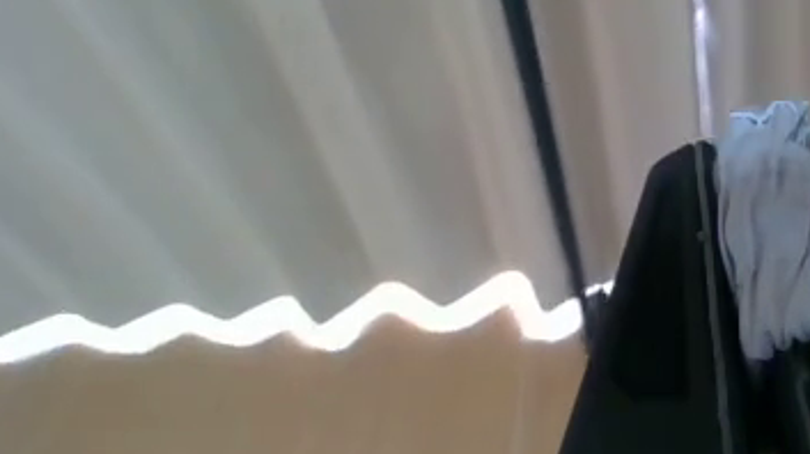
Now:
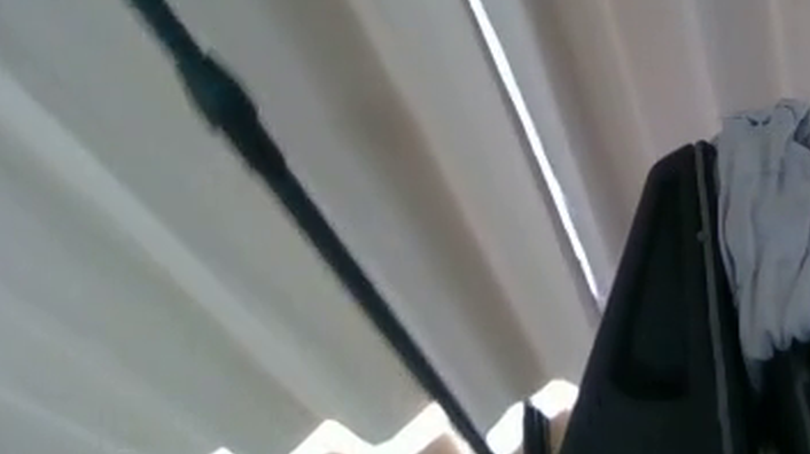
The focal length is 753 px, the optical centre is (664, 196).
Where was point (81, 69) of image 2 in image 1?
out of view
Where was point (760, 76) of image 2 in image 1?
out of view
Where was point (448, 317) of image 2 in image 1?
hidden
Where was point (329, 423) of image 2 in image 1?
[390, 283]
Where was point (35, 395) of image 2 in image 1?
[112, 191]
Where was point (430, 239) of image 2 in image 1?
[554, 61]
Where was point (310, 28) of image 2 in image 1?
out of view
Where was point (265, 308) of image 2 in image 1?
[372, 112]
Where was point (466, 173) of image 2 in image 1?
out of view
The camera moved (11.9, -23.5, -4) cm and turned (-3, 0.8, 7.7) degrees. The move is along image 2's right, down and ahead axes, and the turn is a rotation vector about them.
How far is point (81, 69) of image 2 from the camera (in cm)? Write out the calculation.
In image 1: out of view, so can't triangulate
Estimated depth: about 65.9 cm
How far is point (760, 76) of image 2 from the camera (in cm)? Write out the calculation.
In image 1: out of view, so can't triangulate
Estimated depth: about 82.1 cm
